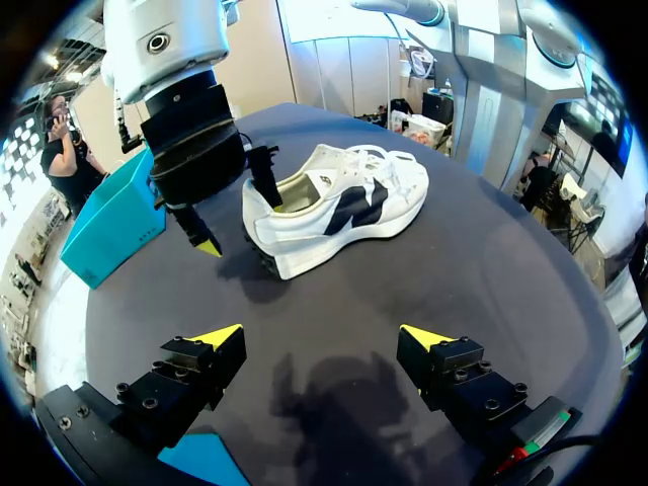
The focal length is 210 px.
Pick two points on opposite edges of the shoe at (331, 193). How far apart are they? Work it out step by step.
Actual span ≈ 12.5 cm
Endpoints: (314, 151), (351, 241)
Span in pixels = √((351 - 314)² + (241 - 151)²) = 97 px
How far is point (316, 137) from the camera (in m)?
0.542
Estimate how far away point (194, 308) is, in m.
0.257
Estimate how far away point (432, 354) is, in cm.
6.8
